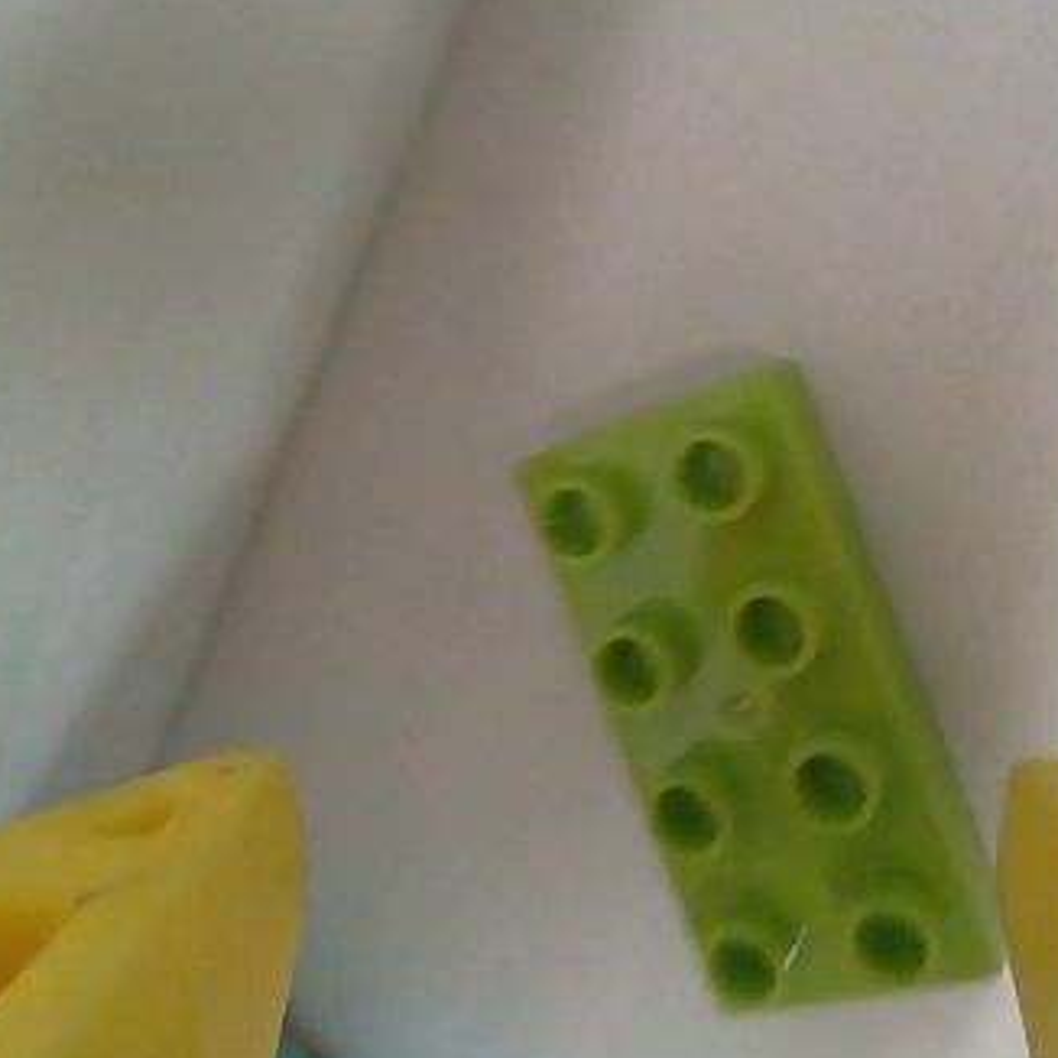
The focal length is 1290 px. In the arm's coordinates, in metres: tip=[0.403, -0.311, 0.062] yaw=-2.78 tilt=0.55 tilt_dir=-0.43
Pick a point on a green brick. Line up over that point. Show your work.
Green brick: pixel (809, 819)
Spot straight below the gripper: (791, 671)
Gap right in the picture ≈ 0.002 m
Gap up in the picture ≈ -0.015 m
Picture right, in the arm's axes = (cos(yaw), sin(yaw)) = (cos(-2.78), sin(-2.78)) = (-0.935, -0.354)
Picture up, in the arm's axes = (-sin(yaw), cos(yaw)) = (0.354, -0.935)
Move = gap right · picture right + gap up · picture up = 0.002 · (-0.935, -0.354) + (-0.015) · (0.354, -0.935) = (-0.007, 0.013) m
Target = tip + move = (0.403, -0.311) + (-0.007, 0.013) = (0.396, -0.298) m
Distance to move = √((-0.007)² + 0.013²) = 0.015 m
Lined up already (within 0.02 m)? 0.015 < 0.02, so yes
